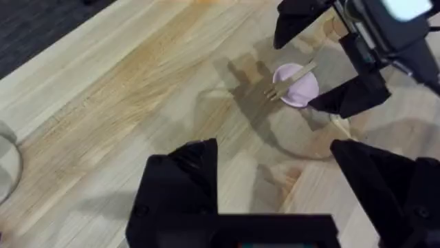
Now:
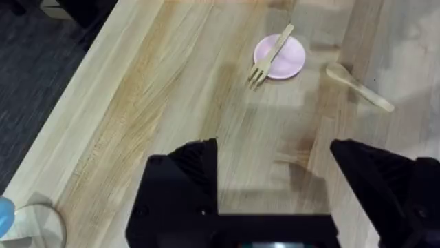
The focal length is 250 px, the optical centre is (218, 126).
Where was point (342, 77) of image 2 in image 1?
hidden
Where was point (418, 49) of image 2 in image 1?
[422, 93]
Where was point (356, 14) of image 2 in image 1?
hidden
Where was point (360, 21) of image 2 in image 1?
hidden
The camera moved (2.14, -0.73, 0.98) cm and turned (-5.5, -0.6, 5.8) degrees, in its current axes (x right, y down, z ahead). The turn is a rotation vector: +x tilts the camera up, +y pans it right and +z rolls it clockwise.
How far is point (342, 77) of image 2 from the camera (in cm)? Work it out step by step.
Same point in image 1: hidden, so can't triangulate
Estimated depth ≈ 40.7 cm
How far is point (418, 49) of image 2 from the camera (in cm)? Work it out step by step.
Same point in image 1: (422, 93)
Lens distortion: small
Without the rotation = (422, 93) rotated by (5.5, 0.6, -5.8) degrees = (425, 46)
Parallax in x = 425 − 418 = 7 px, too small to triangulate
Estimated depth ≈ 44.5 cm
